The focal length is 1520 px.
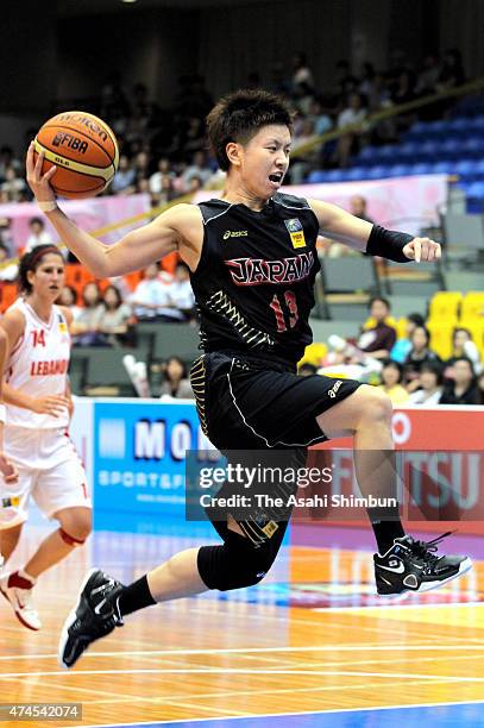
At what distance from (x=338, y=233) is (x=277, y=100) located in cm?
55

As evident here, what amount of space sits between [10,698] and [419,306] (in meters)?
11.0

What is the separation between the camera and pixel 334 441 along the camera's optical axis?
1245cm

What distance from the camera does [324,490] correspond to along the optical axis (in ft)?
42.5

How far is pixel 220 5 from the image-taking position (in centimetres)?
2914

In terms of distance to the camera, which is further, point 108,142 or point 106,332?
point 106,332

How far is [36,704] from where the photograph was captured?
18.9ft

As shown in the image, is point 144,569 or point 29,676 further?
point 144,569

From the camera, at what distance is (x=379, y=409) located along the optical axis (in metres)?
5.10

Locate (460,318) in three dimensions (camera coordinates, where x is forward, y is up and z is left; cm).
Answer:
(1537, 46, -221)

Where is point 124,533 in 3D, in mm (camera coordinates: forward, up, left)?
(12945, -1443, 1003)

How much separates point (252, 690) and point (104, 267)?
6.47 feet

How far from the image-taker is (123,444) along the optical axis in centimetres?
1380

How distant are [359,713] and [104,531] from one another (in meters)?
7.74

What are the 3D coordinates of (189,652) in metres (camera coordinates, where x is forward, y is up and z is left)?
(7.22, -1.37, 0.25)

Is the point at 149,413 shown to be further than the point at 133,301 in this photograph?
No

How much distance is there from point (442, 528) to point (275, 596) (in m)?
2.99

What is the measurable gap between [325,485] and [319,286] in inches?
183

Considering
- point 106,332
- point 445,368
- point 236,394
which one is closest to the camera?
point 236,394

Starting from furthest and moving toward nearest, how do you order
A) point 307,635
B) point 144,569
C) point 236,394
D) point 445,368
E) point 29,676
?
point 445,368
point 144,569
point 307,635
point 29,676
point 236,394

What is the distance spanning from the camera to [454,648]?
290 inches

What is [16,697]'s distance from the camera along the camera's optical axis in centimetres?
597

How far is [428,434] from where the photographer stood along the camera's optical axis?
1206 cm
